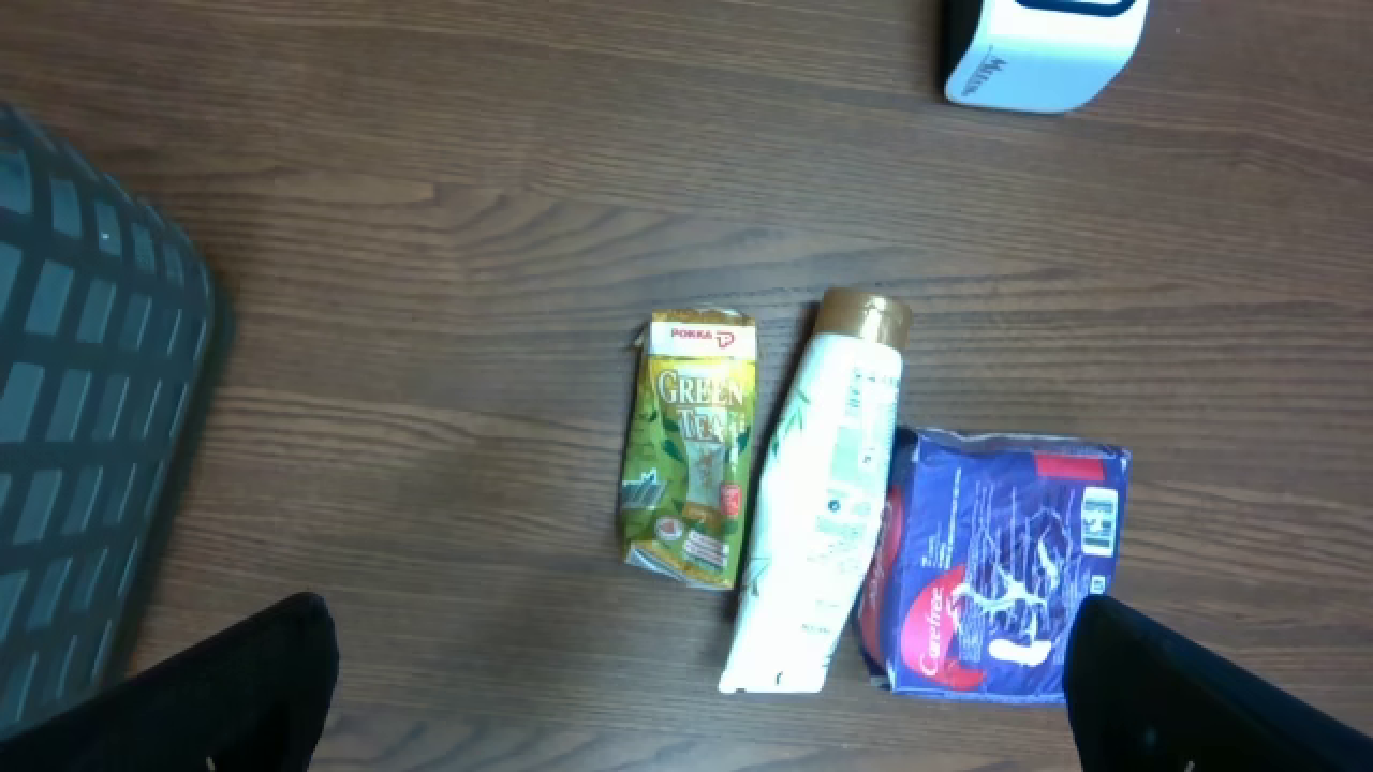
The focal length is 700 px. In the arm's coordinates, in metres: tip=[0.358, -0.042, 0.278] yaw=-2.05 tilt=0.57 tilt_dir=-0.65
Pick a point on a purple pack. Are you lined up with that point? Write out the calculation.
Purple pack: at (998, 547)
Where the gripper would land: (630, 508)
Gap right in the image ≈ 0.175 m
Gap up in the image ≈ -0.016 m
Image right, in the arm's axes = (cos(yaw), sin(yaw)) = (cos(-2.05), sin(-2.05)) = (-0.461, -0.887)
Image up, in the arm's axes = (-sin(yaw), cos(yaw)) = (0.887, -0.461)
Move = gap right × image right + gap up × image up = 0.175 × (-0.461, -0.887) + (-0.016) × (0.887, -0.461) = (-0.095, -0.148) m
Target = tip + move = (0.358, -0.042) + (-0.095, -0.148) = (0.263, -0.190) m
Distance to move = √((-0.095)² + (-0.148)²) = 0.176 m
Lined up (within 0.02 m)? 0.176 ≥ 0.02, so no
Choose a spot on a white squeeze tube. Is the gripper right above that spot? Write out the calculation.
White squeeze tube: at (822, 485)
Where the gripper would land: (630, 508)
Gap right in the image ≈ 0.096 m
Gap up in the image ≈ 0.013 m
Image right, in the arm's axes = (cos(yaw), sin(yaw)) = (cos(-2.05), sin(-2.05)) = (-0.461, -0.887)
Image up, in the arm's axes = (-sin(yaw), cos(yaw)) = (0.887, -0.461)
Move = gap right × image right + gap up × image up = 0.096 × (-0.461, -0.887) + 0.013 × (0.887, -0.461) = (-0.033, -0.091) m
Target = tip + move = (0.358, -0.042) + (-0.033, -0.091) = (0.325, -0.133) m
Distance to move = √((-0.033)² + (-0.091)²) = 0.097 m
Lined up (within 0.02 m)? 0.097 ≥ 0.02, so no
